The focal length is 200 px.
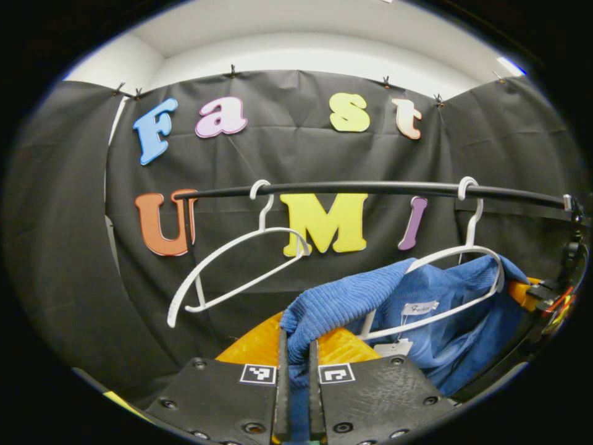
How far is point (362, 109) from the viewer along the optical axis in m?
0.654

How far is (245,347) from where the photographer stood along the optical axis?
8.4 centimetres

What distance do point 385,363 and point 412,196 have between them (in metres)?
0.792

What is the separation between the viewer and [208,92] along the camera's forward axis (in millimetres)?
568

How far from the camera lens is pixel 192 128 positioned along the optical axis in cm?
58.5

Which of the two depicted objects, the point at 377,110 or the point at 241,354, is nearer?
the point at 241,354

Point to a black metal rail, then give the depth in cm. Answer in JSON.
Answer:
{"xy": [373, 187], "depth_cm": 20.9}

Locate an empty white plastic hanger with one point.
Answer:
(241, 262)

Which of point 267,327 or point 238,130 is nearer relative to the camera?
point 267,327

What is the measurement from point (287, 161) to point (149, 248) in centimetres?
65.1

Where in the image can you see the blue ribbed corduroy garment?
[442, 326]

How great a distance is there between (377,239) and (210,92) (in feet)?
3.071

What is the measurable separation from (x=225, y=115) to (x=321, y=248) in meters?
0.659

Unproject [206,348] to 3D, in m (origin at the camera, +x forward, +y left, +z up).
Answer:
(0.686, 0.431, -0.681)

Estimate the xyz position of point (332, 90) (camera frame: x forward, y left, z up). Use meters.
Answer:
(0.634, -0.145, 0.618)

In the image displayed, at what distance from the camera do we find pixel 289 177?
2.176 feet

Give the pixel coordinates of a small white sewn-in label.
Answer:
[420,308]

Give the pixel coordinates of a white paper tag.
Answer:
(393, 348)

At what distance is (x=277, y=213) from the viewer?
666 millimetres

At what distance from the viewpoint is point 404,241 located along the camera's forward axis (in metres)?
0.697

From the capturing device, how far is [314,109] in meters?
0.641

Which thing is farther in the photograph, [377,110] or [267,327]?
[377,110]
